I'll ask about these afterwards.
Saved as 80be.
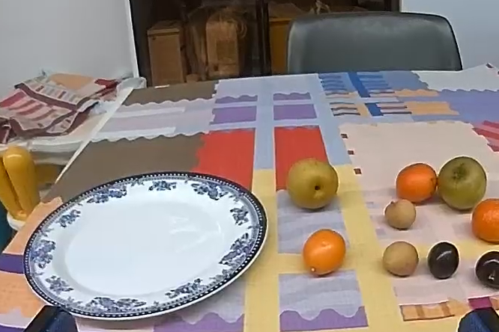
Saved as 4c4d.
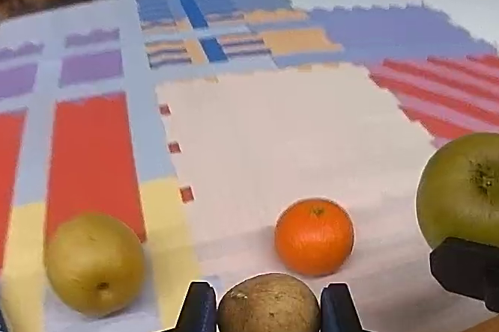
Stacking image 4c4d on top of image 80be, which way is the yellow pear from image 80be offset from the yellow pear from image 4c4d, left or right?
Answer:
right
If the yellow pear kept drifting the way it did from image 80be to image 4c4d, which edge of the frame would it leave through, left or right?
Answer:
left
